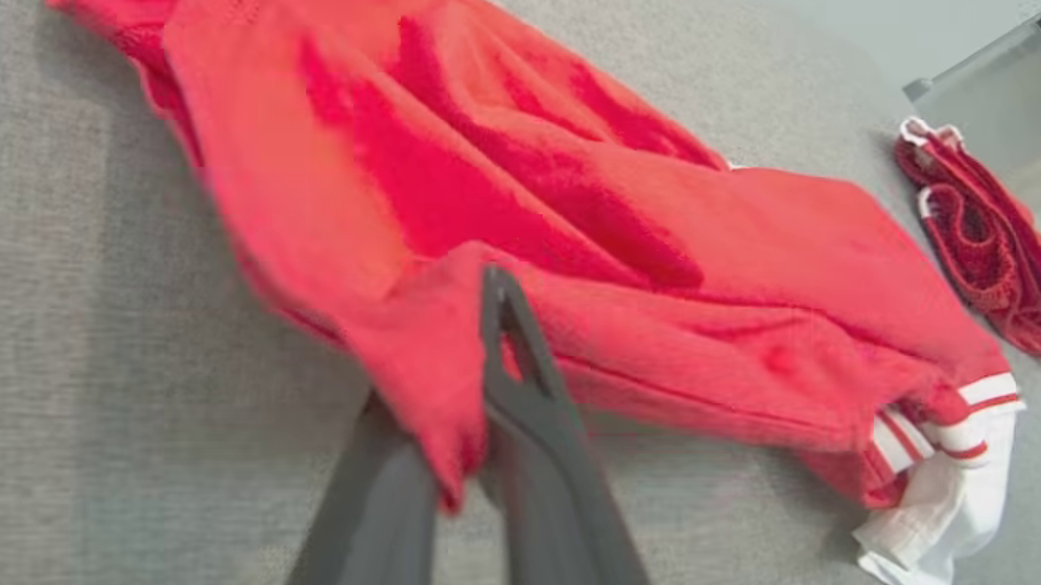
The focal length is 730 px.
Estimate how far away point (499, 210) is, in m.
0.207
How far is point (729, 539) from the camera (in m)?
0.256
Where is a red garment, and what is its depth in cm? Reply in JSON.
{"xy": [419, 149], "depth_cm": 20.4}
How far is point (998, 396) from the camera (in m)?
0.274
